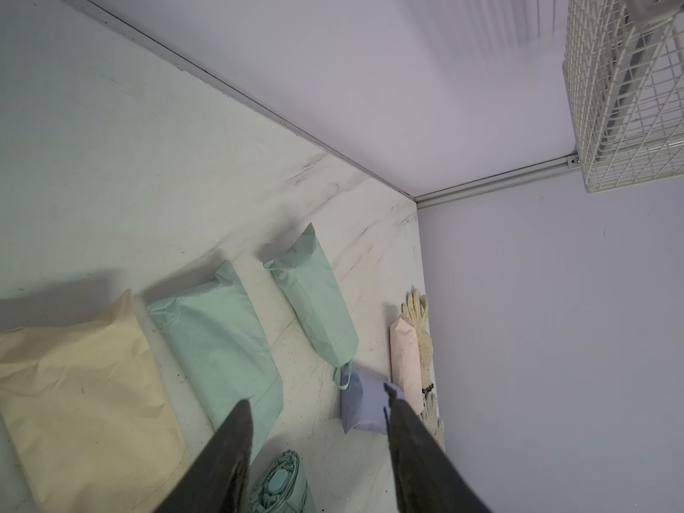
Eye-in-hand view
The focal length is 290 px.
How far off is pixel column 14, row 28 from whoever took this picture?
Answer: Around 18.6 cm
How far off is the mint umbrella seen at column 279, row 483 from whoever took this picture?
Answer: Around 30.0 cm
How far off is pixel column 461, row 124 from whoever took this picture?
Answer: Around 51.1 cm
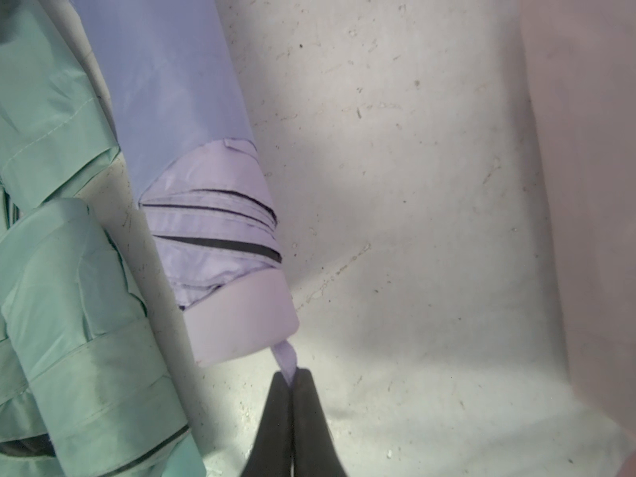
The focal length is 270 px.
How far off is pixel column 145, row 348 from whoever took this picture?
Answer: Around 12.9 cm
How far off is pixel column 457, row 56 from whoever took this picture?
Answer: Around 13.5 cm
How far off is the lilac umbrella seen at column 219, row 231 from whoever took this picture?
Answer: Around 8.8 cm
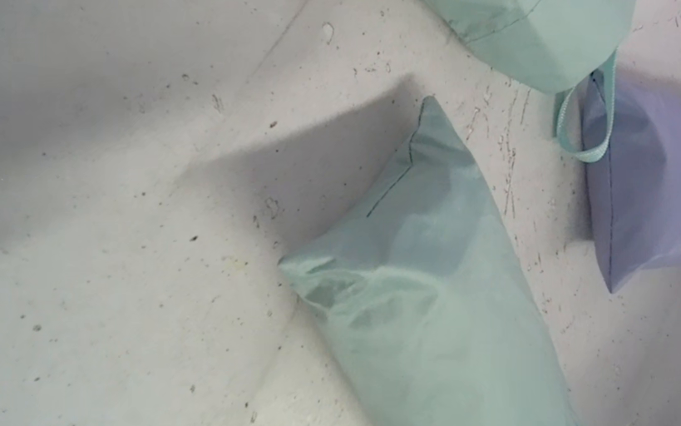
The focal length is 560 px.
How far off is the mint green sleeve seen at column 441, row 363 from whoever took this picture?
Answer: Around 16.3 cm
How far off is pixel column 214, row 208 from whoever took this picture?
Answer: Around 16.3 cm
How far off is pixel column 426, row 363 from whoever took this picture?
Answer: Around 16.2 cm
